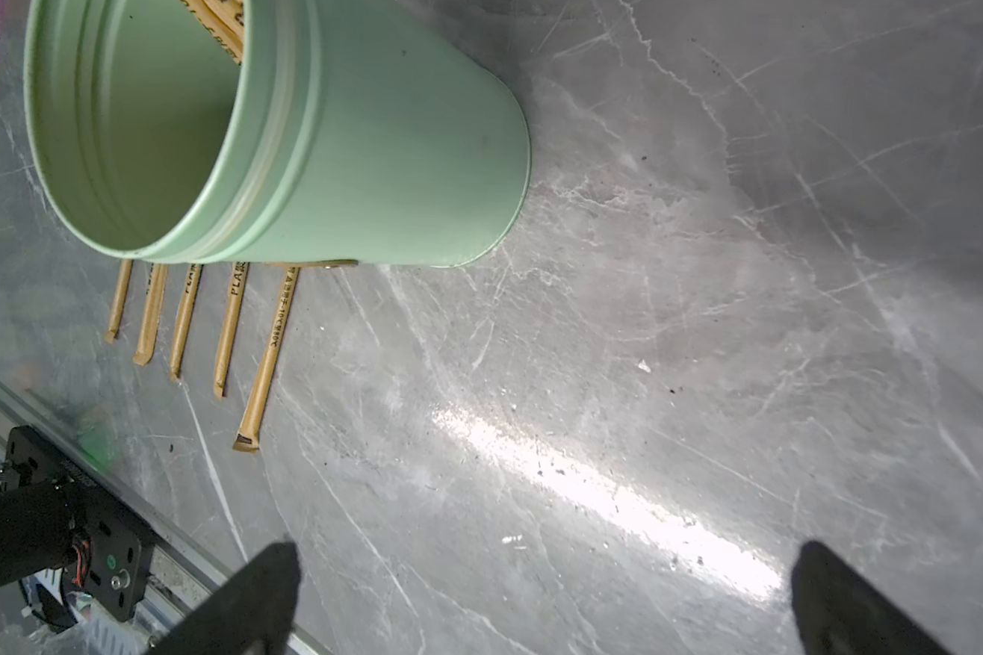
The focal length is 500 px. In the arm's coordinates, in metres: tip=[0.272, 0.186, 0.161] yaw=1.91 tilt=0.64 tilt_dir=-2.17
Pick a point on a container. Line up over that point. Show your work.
Container: at (345, 148)
Going straight down, the gripper lands at: (661, 415)
Offset right in the image: about -0.067 m
Offset up in the image: about 0.088 m
Image right, in the arm's axes = (cos(yaw), sin(yaw)) = (cos(1.91), sin(1.91)) = (-0.333, 0.943)
Image up, in the arm's axes = (-sin(yaw), cos(yaw)) = (-0.943, -0.333)
Move = offset right * image right + offset up * image up = -0.067 * (-0.333, 0.943) + 0.088 * (-0.943, -0.333) = (-0.061, -0.092) m
Target = tip + move = (0.272, 0.186) + (-0.061, -0.092) = (0.211, 0.094) m
Length of the move = sqrt((-0.061)^2 + (-0.092)^2) = 0.110 m
Already lined up (within 0.02 m)? 0.110 >= 0.02, so no
